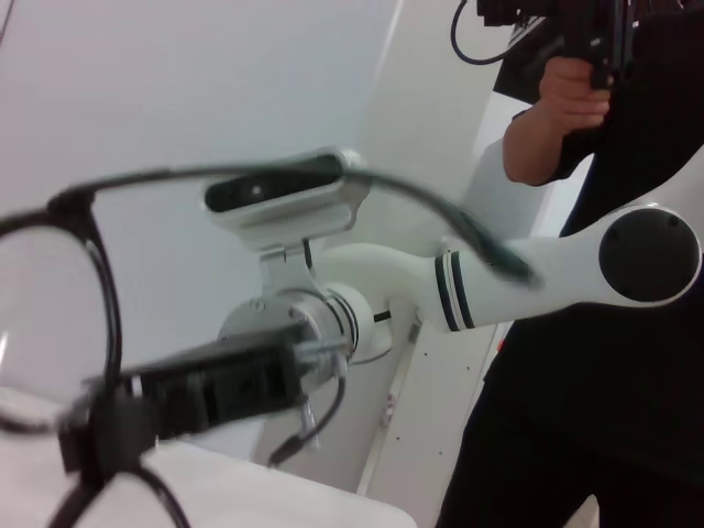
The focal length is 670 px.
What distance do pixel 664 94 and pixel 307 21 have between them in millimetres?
413

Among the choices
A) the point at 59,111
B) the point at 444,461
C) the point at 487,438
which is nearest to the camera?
the point at 59,111

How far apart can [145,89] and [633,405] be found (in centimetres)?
65.3

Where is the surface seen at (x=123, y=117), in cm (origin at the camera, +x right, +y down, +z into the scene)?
(-24.1, -16.3, 73.5)

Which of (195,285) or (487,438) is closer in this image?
(195,285)

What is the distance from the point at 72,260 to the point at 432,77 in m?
0.943

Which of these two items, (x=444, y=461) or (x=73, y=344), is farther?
(x=444, y=461)

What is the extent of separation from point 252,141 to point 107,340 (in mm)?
269

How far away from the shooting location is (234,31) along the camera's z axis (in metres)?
0.735

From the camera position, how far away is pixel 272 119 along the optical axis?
0.738m

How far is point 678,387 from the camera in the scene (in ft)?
2.436

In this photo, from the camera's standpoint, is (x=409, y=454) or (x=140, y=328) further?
(x=409, y=454)

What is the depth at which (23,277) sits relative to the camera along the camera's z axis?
73.2 cm

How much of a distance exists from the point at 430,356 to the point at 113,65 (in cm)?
124.3

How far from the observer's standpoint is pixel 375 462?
1819mm

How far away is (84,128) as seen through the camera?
735 millimetres

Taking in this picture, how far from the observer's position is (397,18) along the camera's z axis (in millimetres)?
740

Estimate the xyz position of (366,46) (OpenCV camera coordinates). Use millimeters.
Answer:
(24, -242, 739)

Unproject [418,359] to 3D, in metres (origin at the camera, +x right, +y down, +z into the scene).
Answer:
(0.197, 0.248, 1.797)

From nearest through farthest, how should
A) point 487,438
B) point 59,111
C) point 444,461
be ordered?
point 59,111, point 487,438, point 444,461

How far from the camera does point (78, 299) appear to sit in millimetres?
735

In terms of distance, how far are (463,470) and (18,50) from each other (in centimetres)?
80.1

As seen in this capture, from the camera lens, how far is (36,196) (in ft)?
2.404
